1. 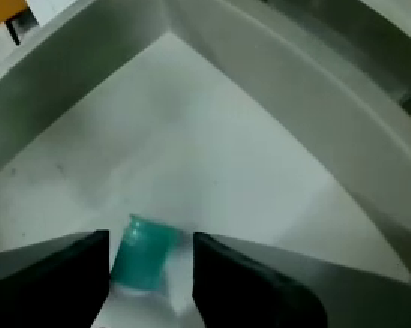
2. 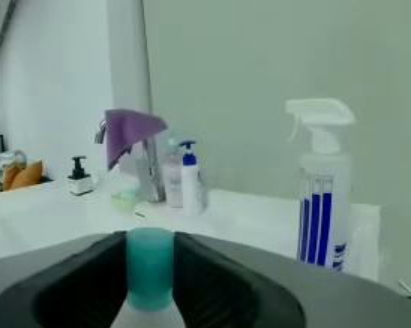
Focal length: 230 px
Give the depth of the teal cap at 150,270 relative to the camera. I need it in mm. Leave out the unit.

101

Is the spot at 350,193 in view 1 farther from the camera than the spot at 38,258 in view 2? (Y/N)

Y

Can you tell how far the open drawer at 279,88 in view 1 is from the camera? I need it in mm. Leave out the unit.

117

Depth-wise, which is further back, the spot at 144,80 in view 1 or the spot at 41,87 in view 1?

spot at 144,80 in view 1

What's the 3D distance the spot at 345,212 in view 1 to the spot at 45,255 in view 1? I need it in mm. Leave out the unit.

151

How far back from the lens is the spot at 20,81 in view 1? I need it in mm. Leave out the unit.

101

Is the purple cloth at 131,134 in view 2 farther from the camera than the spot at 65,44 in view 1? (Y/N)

Y

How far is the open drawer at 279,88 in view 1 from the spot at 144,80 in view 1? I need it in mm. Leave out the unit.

91

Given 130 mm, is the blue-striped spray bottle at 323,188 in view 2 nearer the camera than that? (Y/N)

N

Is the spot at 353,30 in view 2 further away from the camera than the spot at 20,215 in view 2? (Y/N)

N

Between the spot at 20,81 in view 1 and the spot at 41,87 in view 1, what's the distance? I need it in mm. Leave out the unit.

15

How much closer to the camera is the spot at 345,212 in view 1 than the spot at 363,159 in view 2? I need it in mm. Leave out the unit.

414

